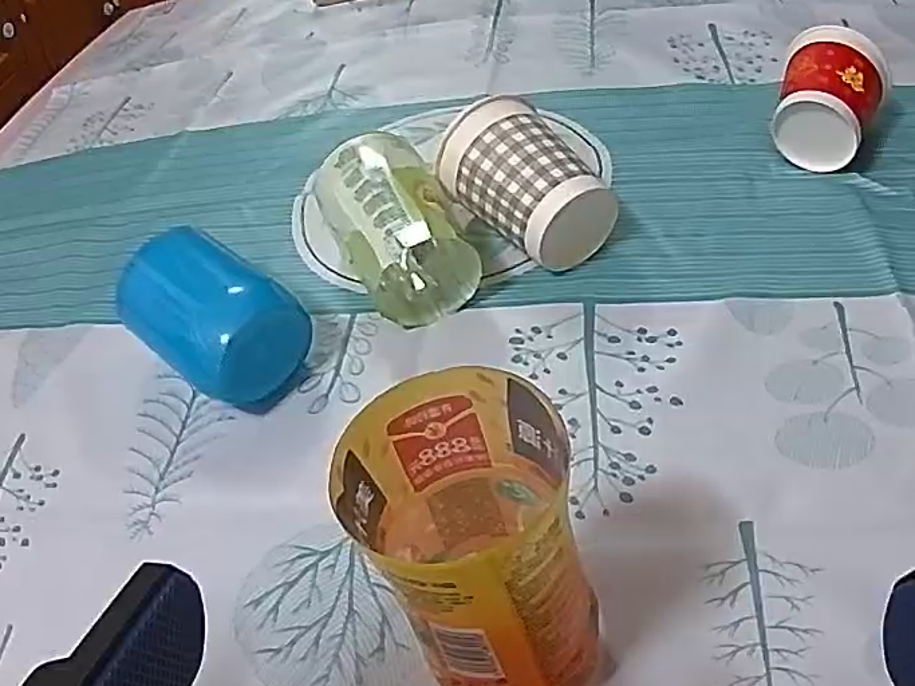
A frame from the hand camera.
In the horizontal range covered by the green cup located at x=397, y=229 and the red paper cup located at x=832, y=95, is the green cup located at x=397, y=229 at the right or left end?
left
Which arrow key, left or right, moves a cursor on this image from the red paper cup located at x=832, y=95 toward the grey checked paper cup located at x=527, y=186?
left
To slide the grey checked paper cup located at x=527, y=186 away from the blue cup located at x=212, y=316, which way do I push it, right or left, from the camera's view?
right
